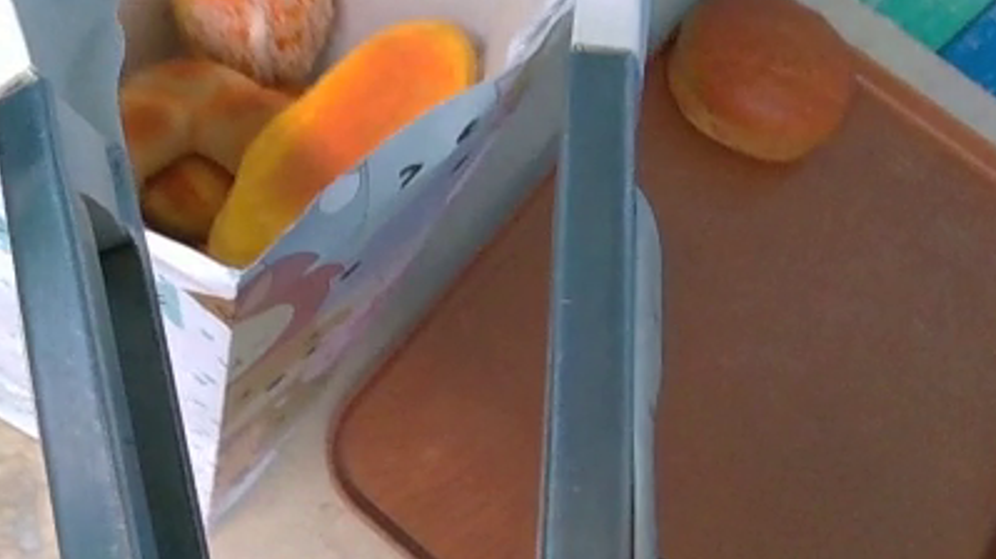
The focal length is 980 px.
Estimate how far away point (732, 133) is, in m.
0.49
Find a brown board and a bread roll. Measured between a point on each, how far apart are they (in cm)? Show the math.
Brown board: pixel (894, 308), depth ~ 48.5 cm
Bread roll: pixel (757, 66), depth ~ 48.6 cm
Offset in the image plane ~ 13.9 cm
Depth offset = 48.6 - 48.5 = 0.1 cm
Distance = sqrt(offset in the image plane**2 + depth offset**2) = sqrt(13.9**2 + 0.1**2) = 13.9 cm
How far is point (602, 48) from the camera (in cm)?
9.3
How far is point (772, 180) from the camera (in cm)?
50.6
